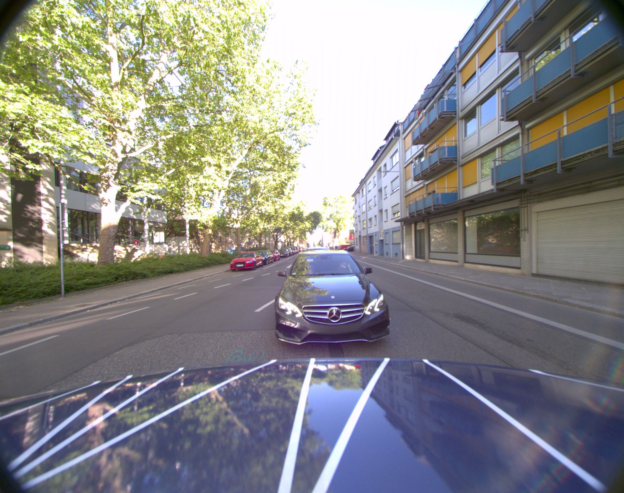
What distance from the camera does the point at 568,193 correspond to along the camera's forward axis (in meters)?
7.54

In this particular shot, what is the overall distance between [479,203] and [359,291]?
11.3 metres

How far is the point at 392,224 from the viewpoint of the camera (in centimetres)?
2451

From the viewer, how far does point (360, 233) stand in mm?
43102

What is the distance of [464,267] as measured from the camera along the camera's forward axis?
506 inches

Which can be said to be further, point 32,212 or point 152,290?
point 32,212

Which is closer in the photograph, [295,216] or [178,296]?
[178,296]

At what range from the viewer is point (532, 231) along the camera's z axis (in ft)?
28.8

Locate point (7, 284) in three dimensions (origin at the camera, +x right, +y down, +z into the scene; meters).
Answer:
(-9.27, 1.07, 6.65)

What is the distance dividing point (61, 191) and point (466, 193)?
26.7 meters

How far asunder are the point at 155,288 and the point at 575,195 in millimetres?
16591

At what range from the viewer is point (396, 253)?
78.1 feet

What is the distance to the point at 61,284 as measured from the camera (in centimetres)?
740

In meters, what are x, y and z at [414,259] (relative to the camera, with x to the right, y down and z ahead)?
(8.87, 0.88, 19.10)

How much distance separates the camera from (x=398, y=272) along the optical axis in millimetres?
13466

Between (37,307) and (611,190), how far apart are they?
17596mm

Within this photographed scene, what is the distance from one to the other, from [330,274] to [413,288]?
4.19m

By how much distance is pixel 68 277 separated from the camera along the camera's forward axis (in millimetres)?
8266

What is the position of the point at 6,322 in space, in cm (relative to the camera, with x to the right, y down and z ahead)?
(-773, 185, 552)

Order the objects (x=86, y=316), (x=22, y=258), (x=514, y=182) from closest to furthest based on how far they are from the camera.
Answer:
1. (x=86, y=316)
2. (x=514, y=182)
3. (x=22, y=258)

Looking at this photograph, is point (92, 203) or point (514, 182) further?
point (92, 203)

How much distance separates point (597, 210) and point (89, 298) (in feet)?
56.5

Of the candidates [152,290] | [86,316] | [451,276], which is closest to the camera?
[86,316]
